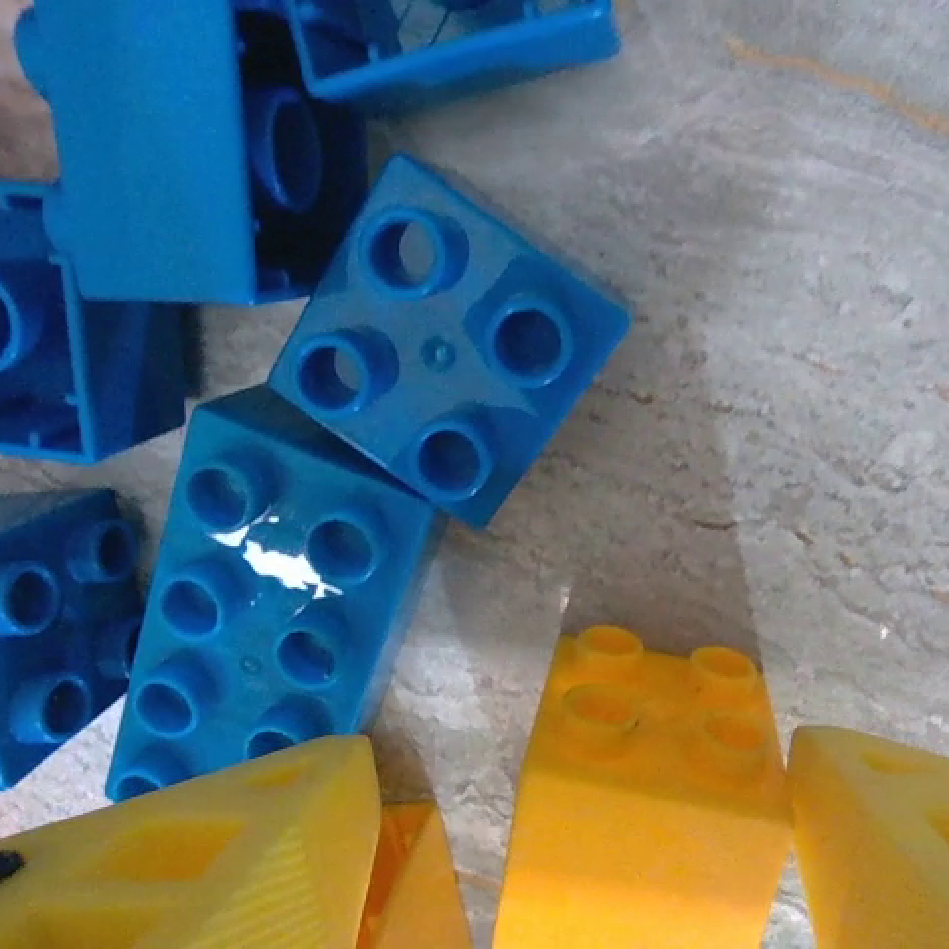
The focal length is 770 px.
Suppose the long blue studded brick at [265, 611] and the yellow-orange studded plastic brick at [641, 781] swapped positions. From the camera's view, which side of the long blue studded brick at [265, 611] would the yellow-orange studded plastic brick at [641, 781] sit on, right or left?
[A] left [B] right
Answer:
A
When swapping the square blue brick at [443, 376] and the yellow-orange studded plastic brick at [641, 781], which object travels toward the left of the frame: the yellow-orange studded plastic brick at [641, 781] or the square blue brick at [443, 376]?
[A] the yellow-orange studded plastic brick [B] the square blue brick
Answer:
A
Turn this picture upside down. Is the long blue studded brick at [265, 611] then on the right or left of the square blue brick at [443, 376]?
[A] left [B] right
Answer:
B
